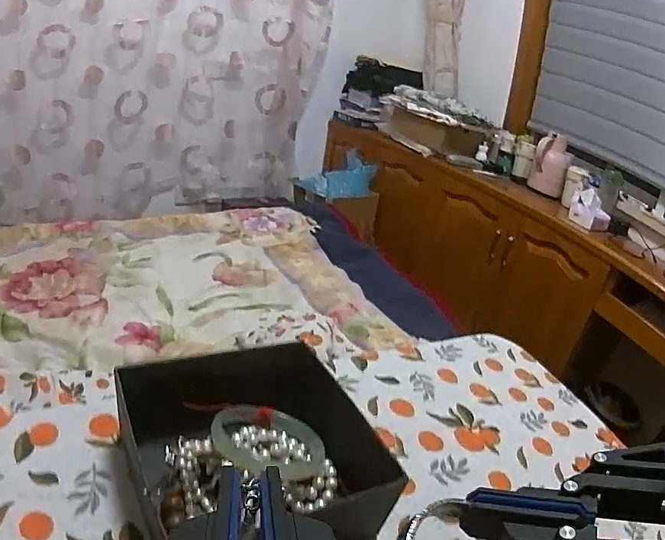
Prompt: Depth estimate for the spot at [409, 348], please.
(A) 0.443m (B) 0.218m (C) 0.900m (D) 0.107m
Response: A

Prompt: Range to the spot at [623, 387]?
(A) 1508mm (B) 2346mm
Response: A

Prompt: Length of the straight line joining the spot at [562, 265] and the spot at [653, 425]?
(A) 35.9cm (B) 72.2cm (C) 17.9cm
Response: B

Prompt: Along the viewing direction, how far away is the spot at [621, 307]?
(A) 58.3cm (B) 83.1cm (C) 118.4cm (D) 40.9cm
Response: C

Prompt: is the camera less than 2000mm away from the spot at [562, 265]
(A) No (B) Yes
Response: B

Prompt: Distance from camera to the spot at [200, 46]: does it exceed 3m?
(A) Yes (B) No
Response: B

